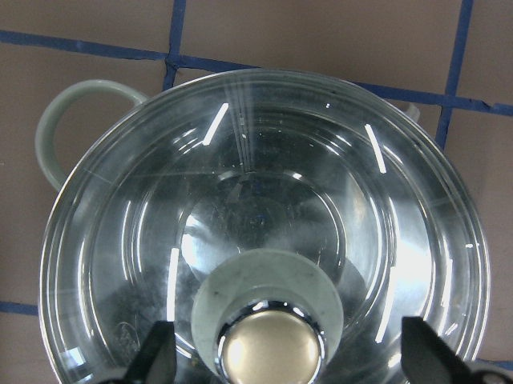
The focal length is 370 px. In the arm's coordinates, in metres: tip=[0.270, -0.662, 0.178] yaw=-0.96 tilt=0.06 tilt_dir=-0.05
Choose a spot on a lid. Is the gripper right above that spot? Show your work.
Lid: at (268, 191)
Spot straight below the gripper: (285, 327)
Gap right in the picture ≈ -0.003 m
Gap up in the picture ≈ 0.053 m
Picture right, in the arm's axes = (cos(yaw), sin(yaw)) = (cos(-0.96), sin(-0.96)) = (0.574, -0.819)
Picture up, in the arm's axes = (-sin(yaw), cos(yaw)) = (0.819, 0.574)
Move = gap right · picture right + gap up · picture up = -0.003 · (0.574, -0.819) + 0.053 · (0.819, 0.574) = (0.042, 0.033) m
New position = tip + move = (0.270, -0.662) + (0.042, 0.033) = (0.312, -0.629) m
Distance to move = √(0.042² + 0.033²) = 0.053 m
Lined up (within 0.02 m)? 0.053 ≥ 0.02, so no
